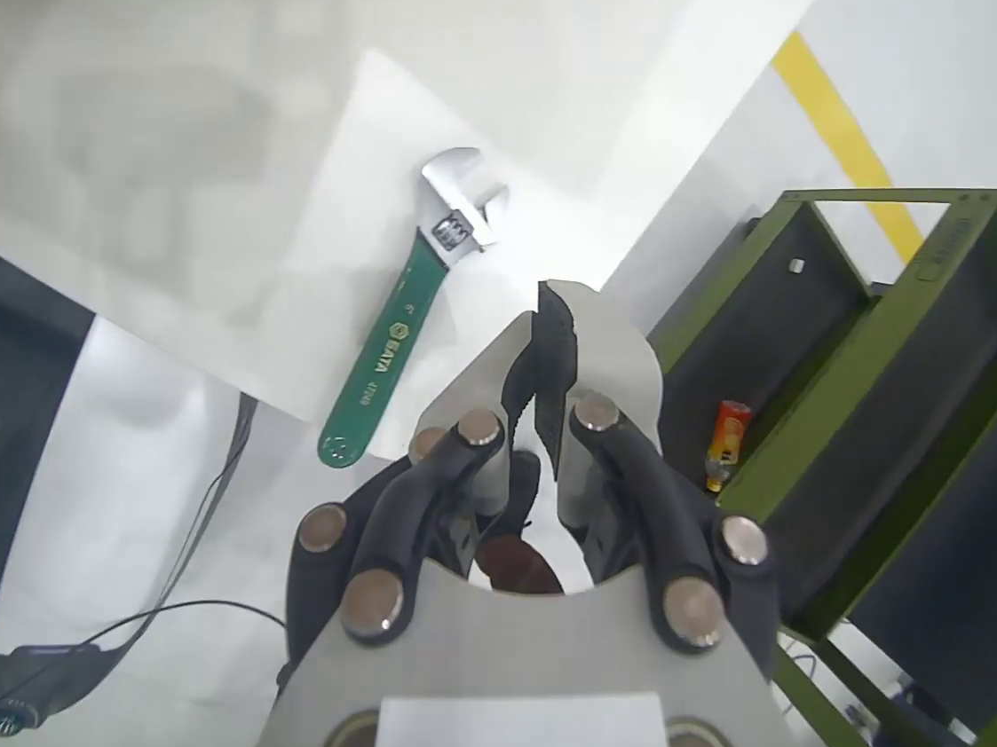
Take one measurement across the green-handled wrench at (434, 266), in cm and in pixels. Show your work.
Real size ~ 14.5 cm
Edge pixels: (363, 453), (479, 150)
Size in pixels = sqrt((479 - 363)**2 + (453 - 150)**2) = 324 px
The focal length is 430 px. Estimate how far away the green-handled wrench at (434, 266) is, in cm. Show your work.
Distance = focal length * real size / size in pixels = 430 * 14.5 / 324 = 19.2 cm
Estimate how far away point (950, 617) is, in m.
0.62
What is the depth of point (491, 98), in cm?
18.1
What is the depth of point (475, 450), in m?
0.08
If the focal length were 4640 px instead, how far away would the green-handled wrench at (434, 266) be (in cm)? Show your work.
Distance = focal length * real size / size in pixels = 4640 * 14.5 / 324 = 207.7 cm
